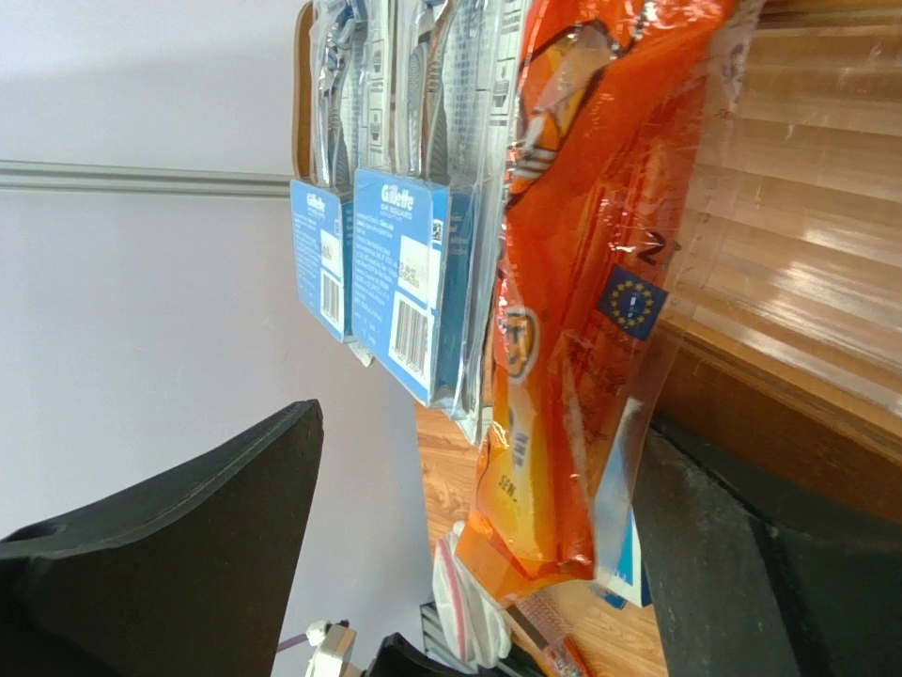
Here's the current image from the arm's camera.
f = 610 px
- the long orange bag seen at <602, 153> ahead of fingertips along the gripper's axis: 0.8 cm
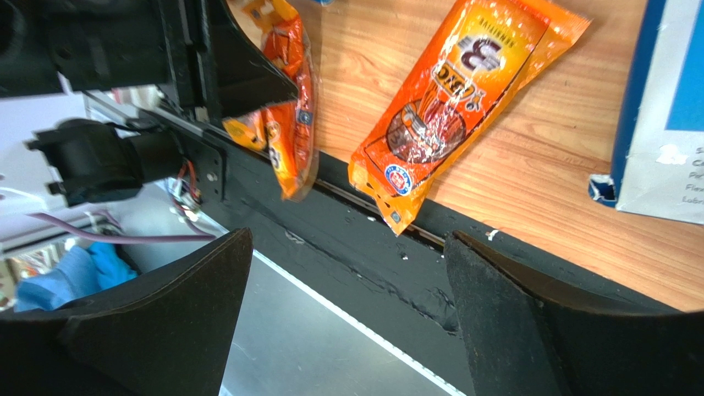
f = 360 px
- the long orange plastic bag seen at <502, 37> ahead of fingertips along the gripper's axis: 11.1 cm
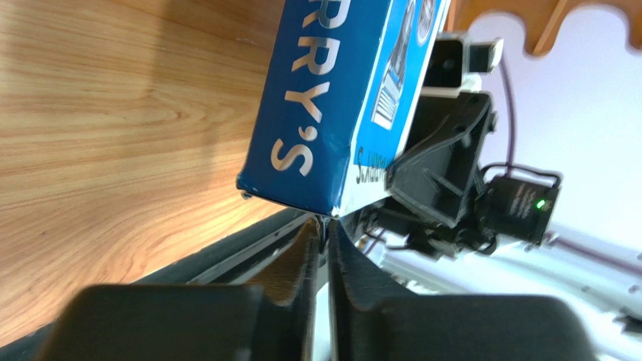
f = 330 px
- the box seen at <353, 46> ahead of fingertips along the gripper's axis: 2.8 cm
